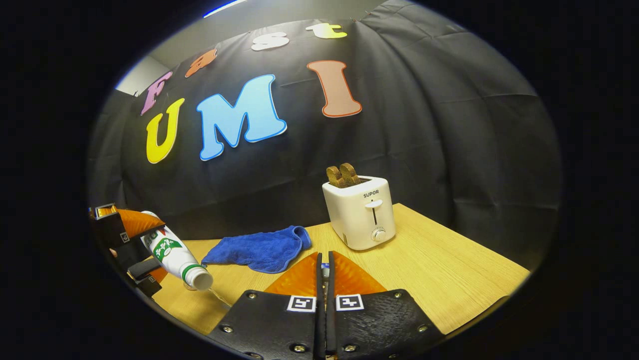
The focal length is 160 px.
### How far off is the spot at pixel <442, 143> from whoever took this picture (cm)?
~42.3 centimetres

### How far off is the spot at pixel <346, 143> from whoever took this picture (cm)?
~57.3 centimetres

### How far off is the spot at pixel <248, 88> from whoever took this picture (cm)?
~47.4 centimetres

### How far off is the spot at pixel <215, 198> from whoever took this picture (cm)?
~51.5 centimetres

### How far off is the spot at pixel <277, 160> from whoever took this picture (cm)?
~52.6 centimetres

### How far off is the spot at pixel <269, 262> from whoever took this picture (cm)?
~34.1 centimetres

